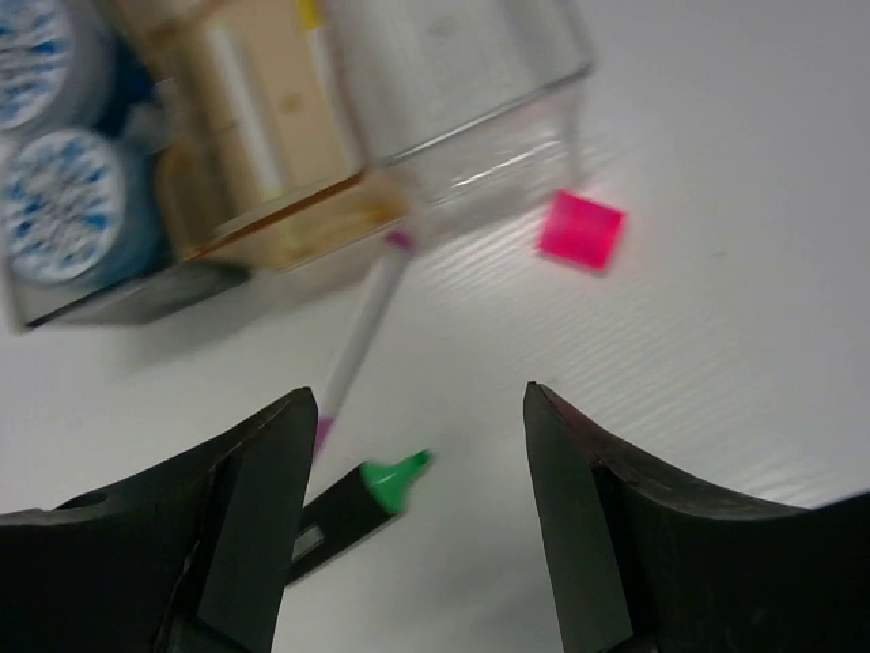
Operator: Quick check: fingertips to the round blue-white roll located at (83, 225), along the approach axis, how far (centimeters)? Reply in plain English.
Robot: Along the tool axis, the round blue-white roll located at (83, 225) sits beyond the tool tip by 8.0 cm.
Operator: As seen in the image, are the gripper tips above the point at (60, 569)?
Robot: Yes.
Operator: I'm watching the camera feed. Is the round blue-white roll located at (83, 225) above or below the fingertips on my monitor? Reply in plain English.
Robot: The round blue-white roll located at (83, 225) appears above the fingertips in the photo.
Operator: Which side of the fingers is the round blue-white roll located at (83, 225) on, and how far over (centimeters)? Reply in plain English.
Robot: I need to move sideways to line up with the round blue-white roll located at (83, 225), and the move is 12.9 cm left.
